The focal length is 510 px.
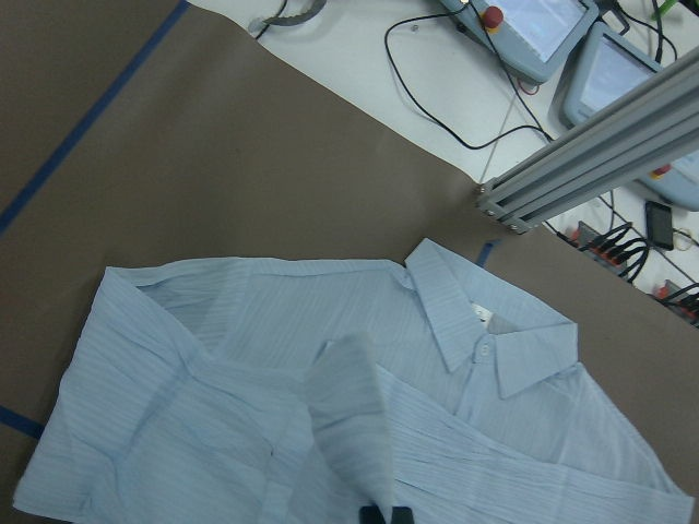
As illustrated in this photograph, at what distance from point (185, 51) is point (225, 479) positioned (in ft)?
1.290

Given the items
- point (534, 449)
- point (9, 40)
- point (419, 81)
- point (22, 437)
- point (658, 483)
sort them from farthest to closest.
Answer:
point (419, 81) > point (658, 483) > point (534, 449) > point (9, 40) > point (22, 437)

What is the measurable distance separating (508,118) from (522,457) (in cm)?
48.7

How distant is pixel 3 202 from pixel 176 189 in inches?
5.23

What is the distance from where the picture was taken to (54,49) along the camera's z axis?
449 mm

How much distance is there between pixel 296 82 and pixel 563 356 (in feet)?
1.324

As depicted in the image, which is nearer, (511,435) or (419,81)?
(511,435)

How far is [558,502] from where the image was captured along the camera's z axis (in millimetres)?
509

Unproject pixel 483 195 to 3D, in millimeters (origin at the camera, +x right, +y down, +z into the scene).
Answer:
(144, -75, 550)

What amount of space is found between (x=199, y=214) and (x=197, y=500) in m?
0.238

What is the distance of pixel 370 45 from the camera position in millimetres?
702

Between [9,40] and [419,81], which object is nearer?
[9,40]

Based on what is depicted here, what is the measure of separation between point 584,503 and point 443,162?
38.7 cm

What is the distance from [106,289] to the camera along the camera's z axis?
414 millimetres

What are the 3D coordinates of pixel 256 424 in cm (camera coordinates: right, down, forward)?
(-7.9, 13.4, 42.9)

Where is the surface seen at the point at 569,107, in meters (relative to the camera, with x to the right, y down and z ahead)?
(0.333, -0.239, 0.771)

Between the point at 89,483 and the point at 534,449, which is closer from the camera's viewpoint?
the point at 89,483

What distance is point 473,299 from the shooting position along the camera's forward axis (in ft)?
1.746

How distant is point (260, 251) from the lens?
468 mm

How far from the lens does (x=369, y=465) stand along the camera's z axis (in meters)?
0.161

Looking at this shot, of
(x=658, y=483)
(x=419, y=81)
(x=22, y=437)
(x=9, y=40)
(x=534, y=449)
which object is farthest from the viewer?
(x=419, y=81)

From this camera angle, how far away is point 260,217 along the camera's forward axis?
0.476 metres

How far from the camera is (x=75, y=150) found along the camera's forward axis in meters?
0.434
